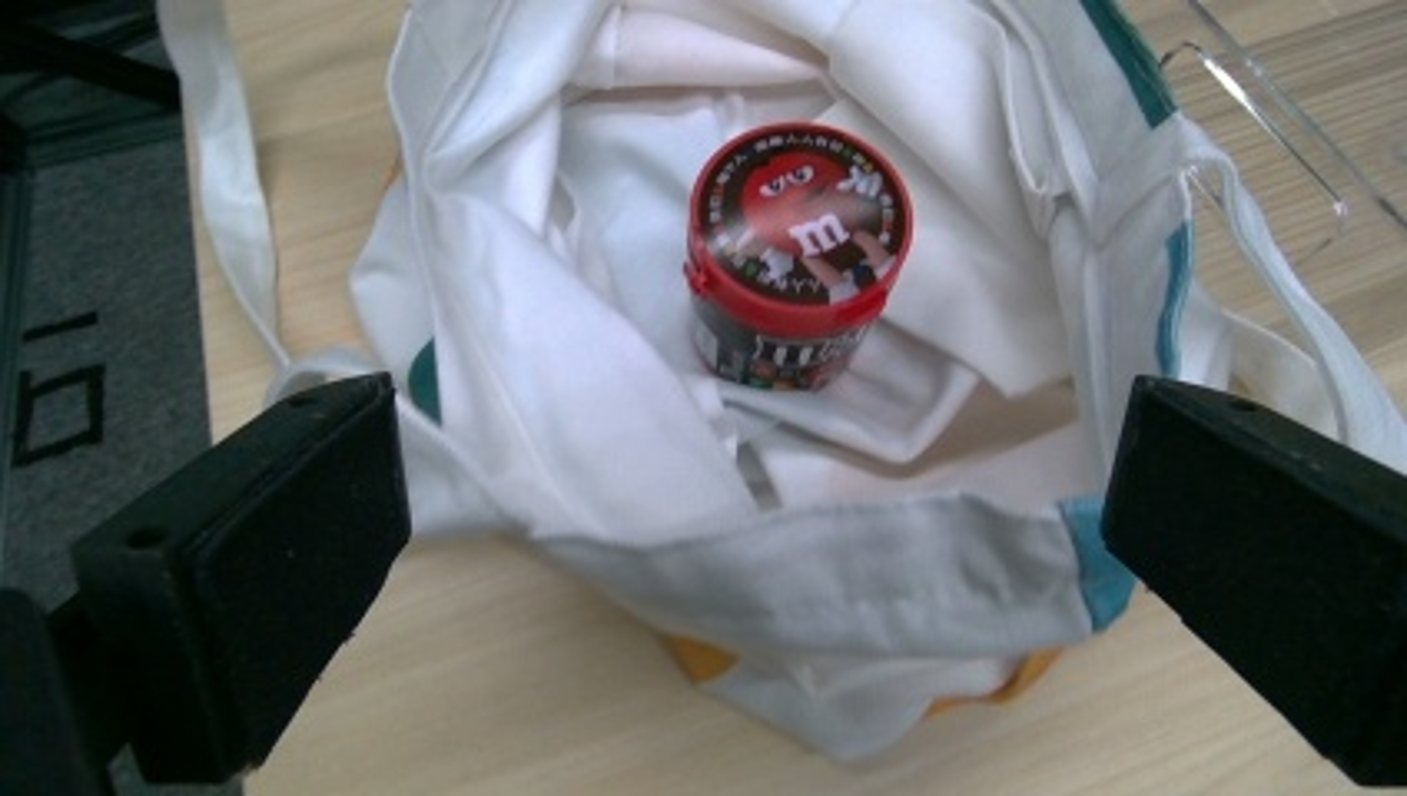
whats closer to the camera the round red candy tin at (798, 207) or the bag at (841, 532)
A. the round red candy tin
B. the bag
B
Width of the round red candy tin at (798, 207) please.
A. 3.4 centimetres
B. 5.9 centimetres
B
